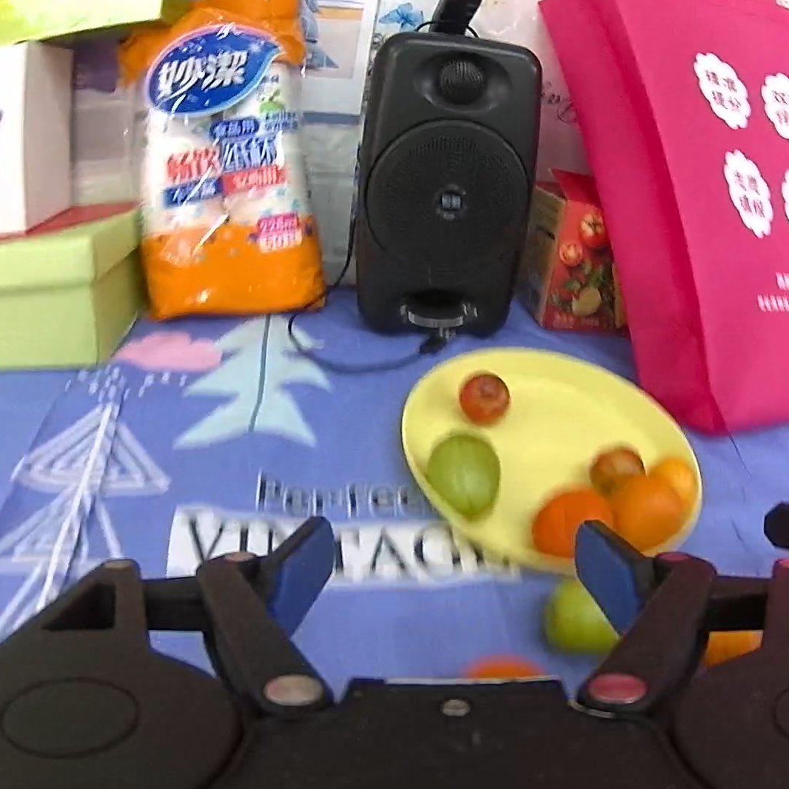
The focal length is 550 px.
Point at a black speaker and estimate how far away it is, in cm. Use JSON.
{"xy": [451, 132], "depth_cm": 34.9}
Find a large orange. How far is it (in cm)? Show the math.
Pixel: (553, 529)
Edge pixels: (536, 547), (600, 495)
Apparent size = √((600 - 536)² + (547 - 495)²) = 82 px
True size ≈ 4.0 cm
Distance = focal length × true size / apparent size = 550 × 4.0 / 82 = 26.8 cm
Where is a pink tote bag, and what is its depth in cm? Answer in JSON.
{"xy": [710, 102], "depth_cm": 36.9}
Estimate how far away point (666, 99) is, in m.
0.343
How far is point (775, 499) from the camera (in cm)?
32.7
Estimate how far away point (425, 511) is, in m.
0.283
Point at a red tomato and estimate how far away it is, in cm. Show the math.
Pixel: (483, 399)
Edge pixels: (466, 381), (502, 417)
Apparent size = √((502 - 466)² + (417 - 381)²) = 51 px
True size ≈ 3.1 cm
Distance = focal length × true size / apparent size = 550 × 3.1 / 51 = 33.4 cm
